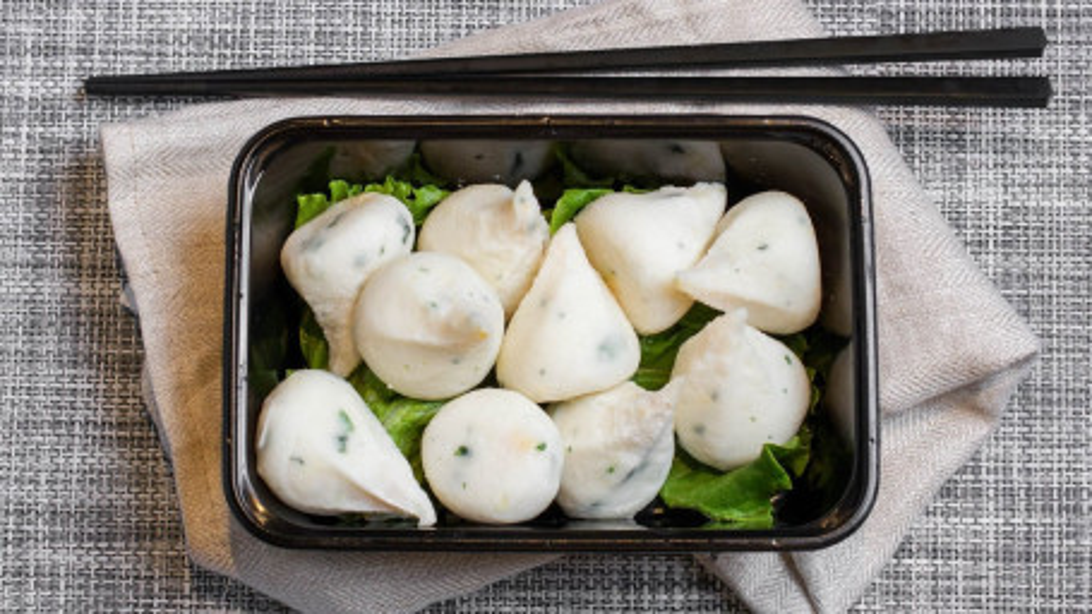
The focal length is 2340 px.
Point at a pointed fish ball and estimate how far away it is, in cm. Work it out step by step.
Location: (344, 262)
Opposite edges: (330, 368), (370, 195)
Span in pixels = √((370 - 330)² + (368 - 195)²) = 178 px
Real span ≈ 4.4 cm
Distance = focal length × real span / span in pixels = 2340 × 4.4 / 178 = 57.8 cm
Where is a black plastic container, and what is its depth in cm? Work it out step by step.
Location: (656, 528)
Opposite edges: (224, 332), (872, 298)
Span in pixels = √((872 - 224)² + (332 - 298)²) = 649 px
Real span ≈ 16.0 cm
Distance = focal length × real span / span in pixels = 2340 × 16.0 / 649 = 57.7 cm
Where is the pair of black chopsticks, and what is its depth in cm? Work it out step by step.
Location: (646, 87)
Opposite edges: (85, 87), (1042, 80)
Span in pixels = √((1042 - 85)² + (87 - 80)²) = 957 px
Real span ≈ 24.9 cm
Distance = focal length × real span / span in pixels = 2340 × 24.9 / 957 = 60.9 cm
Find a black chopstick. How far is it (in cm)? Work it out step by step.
Location: (646, 89)
Opposite edges: (106, 89), (1050, 97)
Span in pixels = √((1050 - 106)² + (97 - 89)²) = 944 px
Real span ≈ 24.4 cm
Distance = focal length × real span / span in pixels = 2340 × 24.4 / 944 = 60.5 cm
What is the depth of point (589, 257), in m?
0.591
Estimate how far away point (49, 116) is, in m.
0.635
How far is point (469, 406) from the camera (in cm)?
57.7
